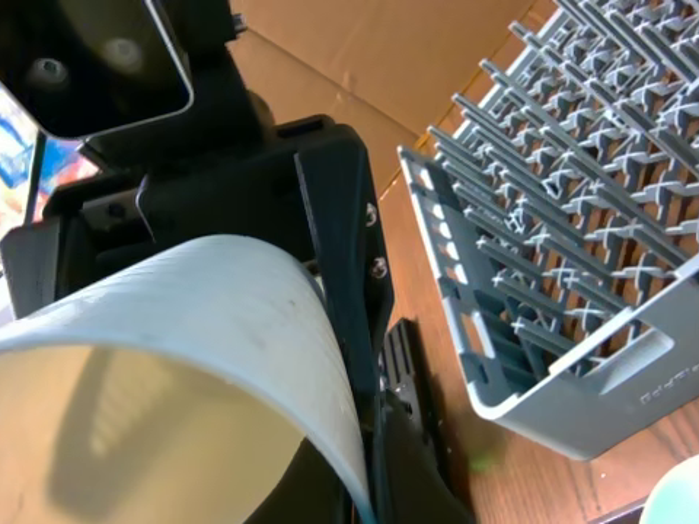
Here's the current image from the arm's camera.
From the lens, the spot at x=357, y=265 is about 12.3 centimetres away.
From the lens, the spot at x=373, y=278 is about 12.9 centimetres away.
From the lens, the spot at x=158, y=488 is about 11.2 centimetres away.
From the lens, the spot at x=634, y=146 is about 42.5 centimetres away.
